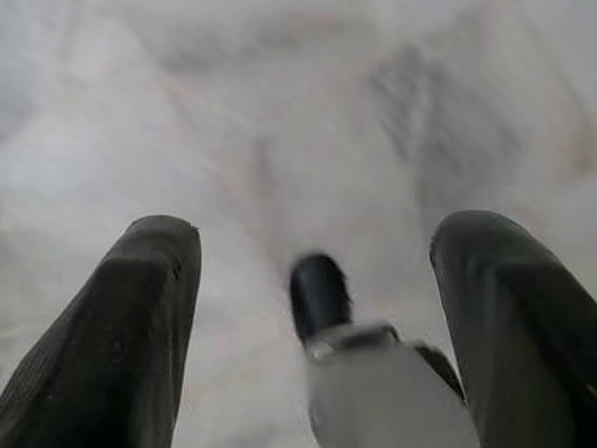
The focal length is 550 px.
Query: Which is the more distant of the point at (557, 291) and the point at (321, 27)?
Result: the point at (321, 27)
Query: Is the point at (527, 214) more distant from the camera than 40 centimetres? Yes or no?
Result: yes
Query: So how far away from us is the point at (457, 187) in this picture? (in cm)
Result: approximately 64.4 centimetres
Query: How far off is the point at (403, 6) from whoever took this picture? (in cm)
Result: approximately 61.5 centimetres
